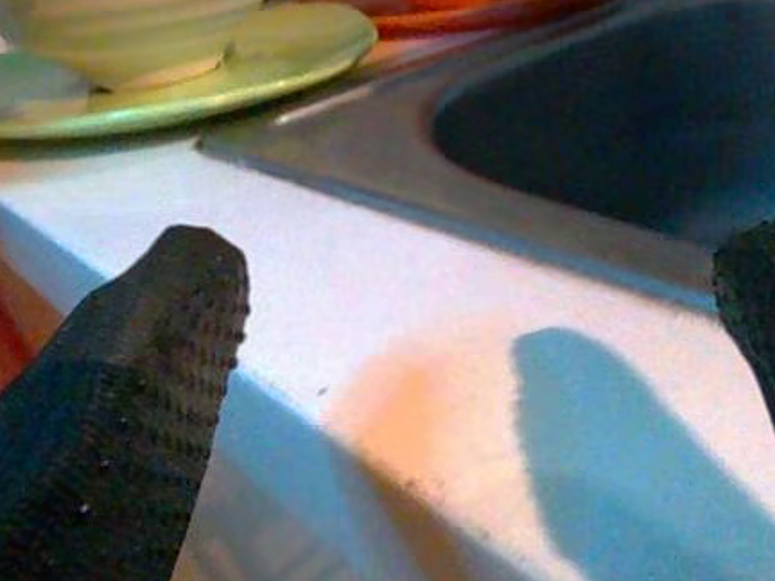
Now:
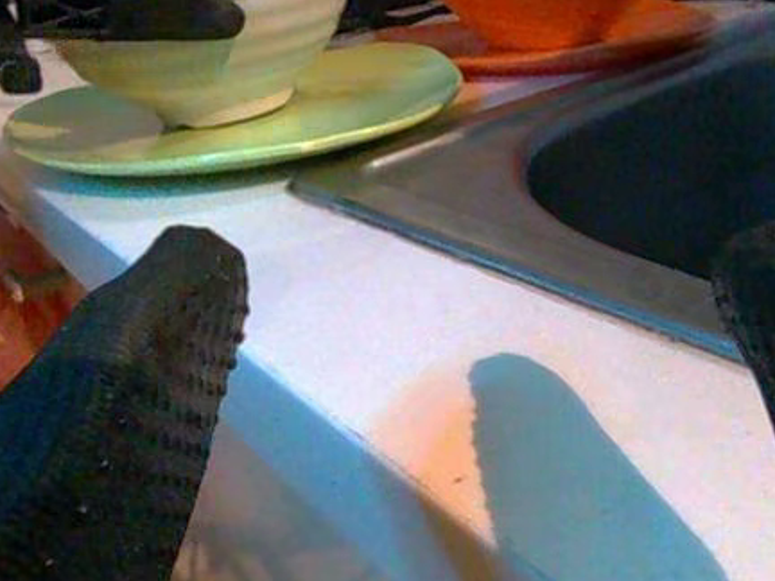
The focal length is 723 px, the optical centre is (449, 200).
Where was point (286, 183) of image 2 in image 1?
[195, 141]
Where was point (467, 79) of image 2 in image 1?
[383, 36]
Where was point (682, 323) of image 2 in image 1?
[558, 249]
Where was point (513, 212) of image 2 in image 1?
[416, 159]
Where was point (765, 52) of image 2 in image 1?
[677, 5]
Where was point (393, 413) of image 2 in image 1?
[282, 343]
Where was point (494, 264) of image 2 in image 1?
[391, 206]
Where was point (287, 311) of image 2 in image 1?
hidden
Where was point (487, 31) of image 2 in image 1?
out of view
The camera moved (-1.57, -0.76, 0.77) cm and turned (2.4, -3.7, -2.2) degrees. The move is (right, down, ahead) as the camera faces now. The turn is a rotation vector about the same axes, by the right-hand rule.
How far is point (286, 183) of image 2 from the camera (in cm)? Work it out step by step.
Match in image 1: (195, 141)
Lens distortion: small
With the camera's turn undone = (195, 141) rotated by (-2.4, 3.7, 2.2) degrees = (249, 164)
Shift in x = 249 − 286 = -37 px
Pixels from centre = 249 − 449 = -200 px
Depth = (focal length × move right − pixels from centre × move ahead) / shift = (723 × (-1.57) − (-200) × 0.77) / (-37) = (-1135.11 − (-154)) / (-37) = -981.11 / (-37) = 26.5 cm
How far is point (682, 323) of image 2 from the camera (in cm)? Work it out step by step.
Match in image 1: (558, 249)
Lens distortion: small
With the camera's turn undone = (558, 249) rotated by (-2.4, 3.7, 2.2) degrees = (604, 285)
Shift in x = 604 − 682 = -78 px
Pixels from centre = 604 − 449 = 155 px
Depth = (focal length × move right − pixels from centre × move ahead) / shift = (723 × (-1.57) − 155 × 0.77) / (-78) = (-1135.11 − 119.35) / (-78) = -1254.46 / (-78) = 16.1 cm
